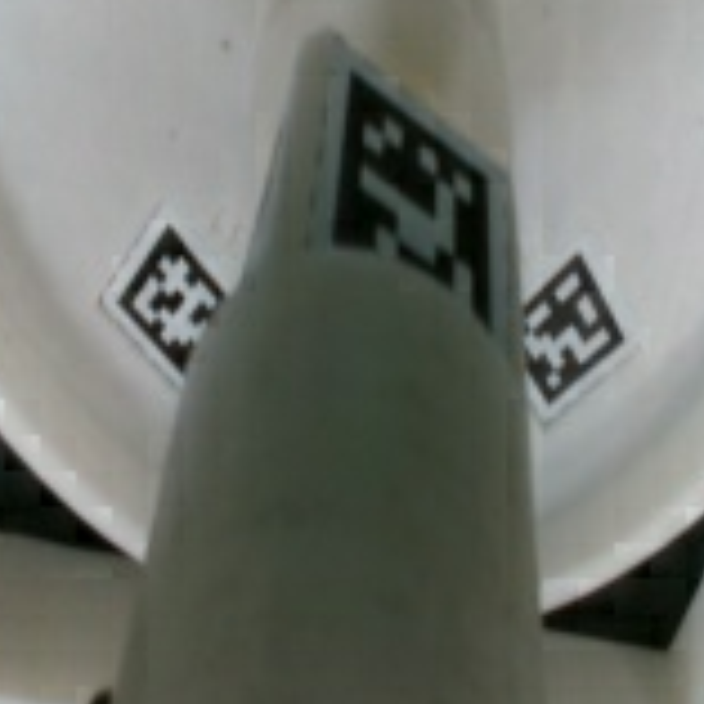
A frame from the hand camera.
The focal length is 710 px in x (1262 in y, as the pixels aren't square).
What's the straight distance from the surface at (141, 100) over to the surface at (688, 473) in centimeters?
12.4 cm
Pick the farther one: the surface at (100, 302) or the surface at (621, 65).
the surface at (100, 302)
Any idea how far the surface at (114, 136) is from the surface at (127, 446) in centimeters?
4.4 cm
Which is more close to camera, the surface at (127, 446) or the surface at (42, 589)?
the surface at (127, 446)
